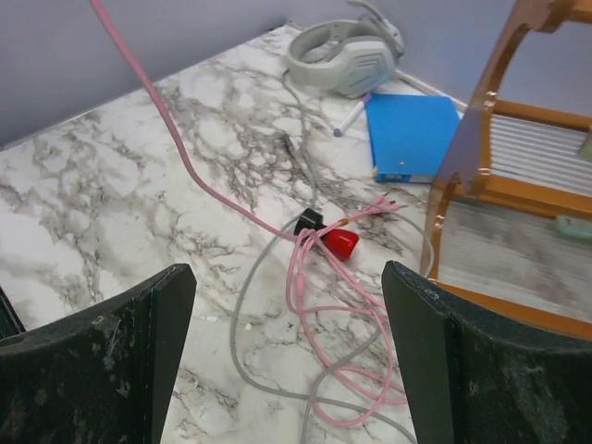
<question>In this picture, how far from the camera is the spot at pixel (470, 325)? Reply in plain English.</question>
<answer>The distance from the camera to the spot at pixel (470, 325) is 8.0cm.</answer>
<question>Depth estimate for the spot at pixel (2, 252), please. Reply in plain English.</question>
<answer>The range from the camera to the spot at pixel (2, 252) is 45.1cm.</answer>
<question>What's the distance from my viewpoint to the spot at pixel (203, 425)? Reply in plain English.</question>
<answer>The spot at pixel (203, 425) sits 34.3cm from the camera.</answer>
<question>The spot at pixel (412, 192) vs the spot at pixel (456, 378): is the first one nearer the camera?</question>
<answer>no</answer>
<question>How much distance separates the camera from the spot at pixel (221, 143)? Reply in plain English.</question>
<answer>From the look of it, the spot at pixel (221, 143) is 58.0cm from the camera.</answer>
<question>Compute the depth of the spot at pixel (48, 61) in camera coordinates. Reply in plain English.</question>
<answer>From where the picture was taken, the spot at pixel (48, 61) is about 58.3cm away.</answer>
<question>What is the true 3D distance from the spot at pixel (456, 378) to the spot at pixel (412, 192)? Reply in plain English.</question>
<answer>Taking depth into account, the spot at pixel (456, 378) and the spot at pixel (412, 192) are 47.5cm apart.</answer>
